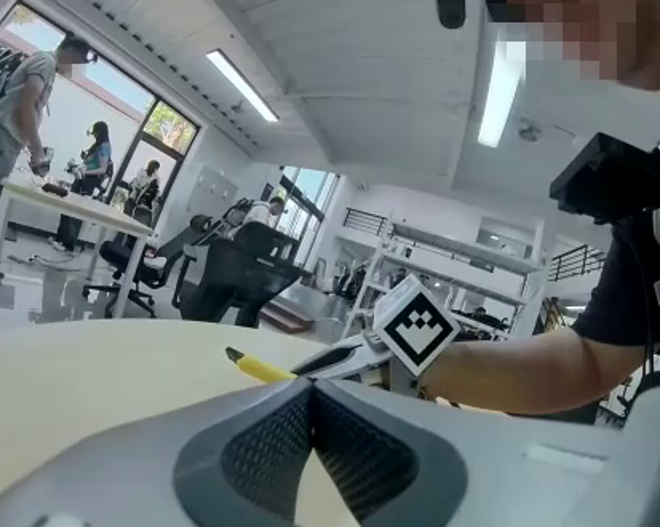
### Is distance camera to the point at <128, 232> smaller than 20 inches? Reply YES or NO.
NO.

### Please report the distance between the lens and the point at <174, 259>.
1814 millimetres.

